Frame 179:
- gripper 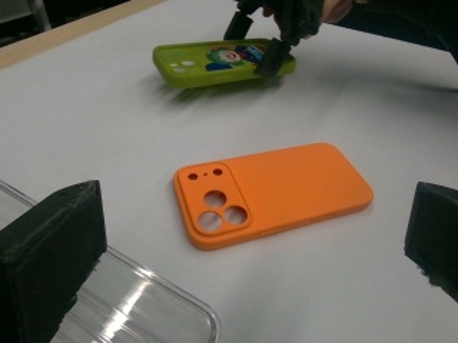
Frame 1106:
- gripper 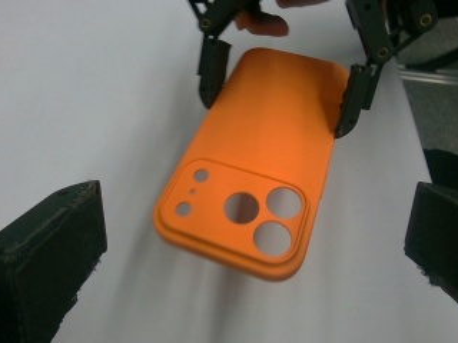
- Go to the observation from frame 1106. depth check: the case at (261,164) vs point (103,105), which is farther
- That's point (103,105).
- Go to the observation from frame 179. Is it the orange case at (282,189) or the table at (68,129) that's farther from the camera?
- My answer is the table.
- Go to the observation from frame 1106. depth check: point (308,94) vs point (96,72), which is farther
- point (96,72)
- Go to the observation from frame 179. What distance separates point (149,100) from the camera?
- Approximately 0.335m.
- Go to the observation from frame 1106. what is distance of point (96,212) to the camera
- Somewhere near 0.084m.
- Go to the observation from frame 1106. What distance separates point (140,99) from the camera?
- 0.294m from the camera.
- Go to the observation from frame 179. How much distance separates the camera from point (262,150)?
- 0.294m from the camera.
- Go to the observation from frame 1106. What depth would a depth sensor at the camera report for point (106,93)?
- About 0.297m.
